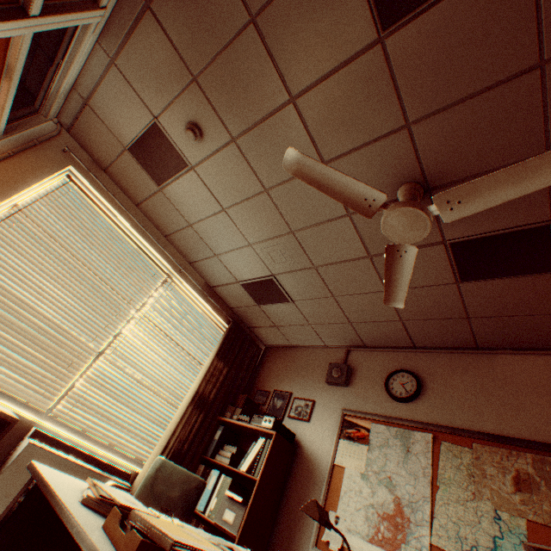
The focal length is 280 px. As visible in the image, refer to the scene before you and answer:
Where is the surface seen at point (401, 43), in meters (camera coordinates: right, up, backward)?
(0.76, 1.41, -1.67)

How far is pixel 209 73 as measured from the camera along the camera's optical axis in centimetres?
221

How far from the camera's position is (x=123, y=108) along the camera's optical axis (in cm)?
275

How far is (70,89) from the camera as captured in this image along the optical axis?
2.82 m

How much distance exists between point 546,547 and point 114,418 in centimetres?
418

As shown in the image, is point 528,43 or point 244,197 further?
point 244,197

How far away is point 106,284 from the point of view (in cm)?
353

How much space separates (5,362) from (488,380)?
4.98 m

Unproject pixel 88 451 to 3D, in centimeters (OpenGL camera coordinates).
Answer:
(-204, -192, -300)

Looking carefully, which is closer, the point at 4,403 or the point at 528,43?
the point at 528,43

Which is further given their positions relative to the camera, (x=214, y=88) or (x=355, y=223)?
(x=355, y=223)

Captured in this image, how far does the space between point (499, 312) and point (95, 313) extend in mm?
4509

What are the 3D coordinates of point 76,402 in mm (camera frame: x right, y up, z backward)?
(-2255, -1437, -3117)

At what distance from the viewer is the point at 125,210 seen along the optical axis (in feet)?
12.1

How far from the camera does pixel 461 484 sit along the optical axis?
2.49m

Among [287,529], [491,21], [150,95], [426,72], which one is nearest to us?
[491,21]

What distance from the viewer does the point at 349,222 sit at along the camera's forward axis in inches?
106

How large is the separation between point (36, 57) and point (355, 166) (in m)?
3.30

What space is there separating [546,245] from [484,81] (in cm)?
137

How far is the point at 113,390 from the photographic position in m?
3.40

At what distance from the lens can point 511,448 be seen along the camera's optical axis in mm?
2486

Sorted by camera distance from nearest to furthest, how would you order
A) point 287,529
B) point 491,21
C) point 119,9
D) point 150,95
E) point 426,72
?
point 491,21 < point 426,72 < point 119,9 < point 150,95 < point 287,529

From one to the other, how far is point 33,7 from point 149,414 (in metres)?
4.02
